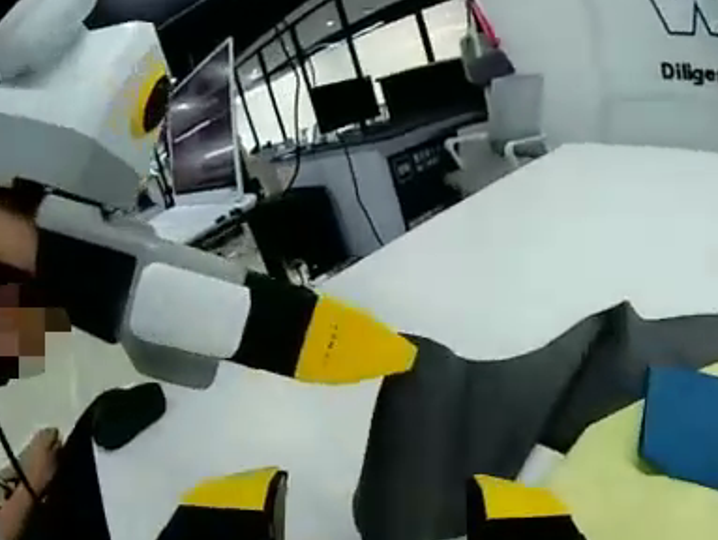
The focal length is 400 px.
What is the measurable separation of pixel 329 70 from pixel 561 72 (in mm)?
3094

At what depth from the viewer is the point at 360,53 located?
3915 mm

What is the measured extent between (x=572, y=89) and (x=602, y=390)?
2.457 m

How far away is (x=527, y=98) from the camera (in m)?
1.863

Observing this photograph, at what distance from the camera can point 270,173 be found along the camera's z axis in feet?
9.387

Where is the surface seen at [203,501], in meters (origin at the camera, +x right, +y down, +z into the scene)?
(-0.039, 0.056, 0.080)

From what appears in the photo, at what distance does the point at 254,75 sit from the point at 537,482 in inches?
244.86

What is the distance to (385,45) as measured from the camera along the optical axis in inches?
143.54

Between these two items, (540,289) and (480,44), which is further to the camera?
(480,44)

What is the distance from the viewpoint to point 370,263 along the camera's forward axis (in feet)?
1.792

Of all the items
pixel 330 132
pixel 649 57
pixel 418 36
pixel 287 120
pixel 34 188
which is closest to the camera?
pixel 34 188

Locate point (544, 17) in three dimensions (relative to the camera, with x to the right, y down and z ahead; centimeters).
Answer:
(112.8, -158.7, 189.2)

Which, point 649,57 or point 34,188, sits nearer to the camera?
point 34,188

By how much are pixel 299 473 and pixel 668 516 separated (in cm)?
23.8

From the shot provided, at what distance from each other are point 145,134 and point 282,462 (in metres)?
0.236

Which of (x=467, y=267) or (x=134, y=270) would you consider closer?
(x=134, y=270)

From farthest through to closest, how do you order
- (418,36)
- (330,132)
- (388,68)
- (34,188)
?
(388,68) → (418,36) → (330,132) → (34,188)

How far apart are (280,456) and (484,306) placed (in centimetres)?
23.4

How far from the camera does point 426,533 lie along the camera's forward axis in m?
0.166

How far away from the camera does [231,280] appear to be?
0.098 meters

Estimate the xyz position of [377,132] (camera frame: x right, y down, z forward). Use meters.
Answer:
(0.119, -0.894, 2.455)

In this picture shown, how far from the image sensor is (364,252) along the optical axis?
2.500 metres

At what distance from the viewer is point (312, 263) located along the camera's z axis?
2.596 meters
